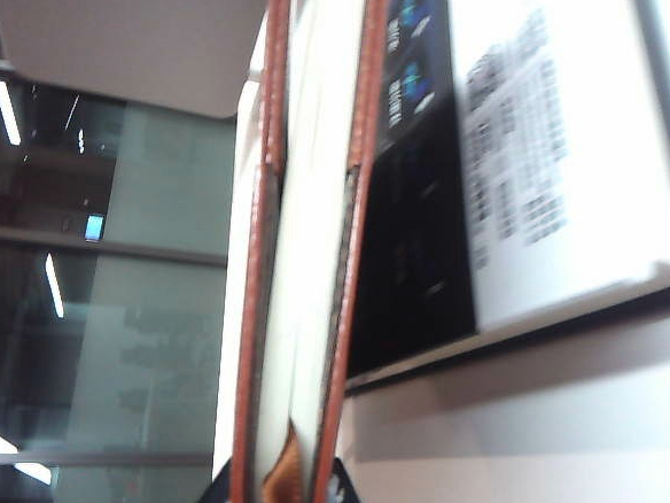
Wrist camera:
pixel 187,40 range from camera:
0.697 meters.
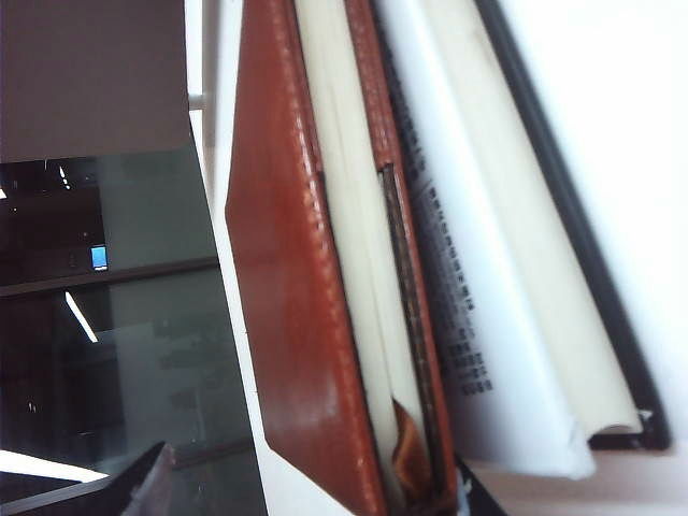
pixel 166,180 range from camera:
3.162 meters.
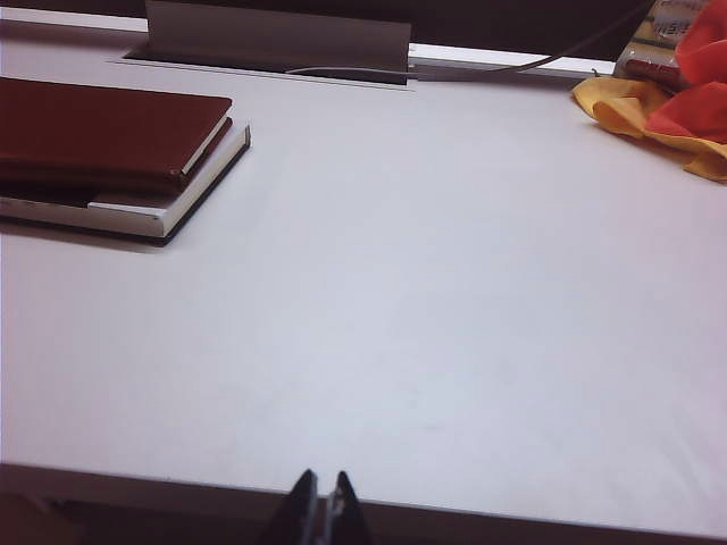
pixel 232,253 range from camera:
0.354 meters.
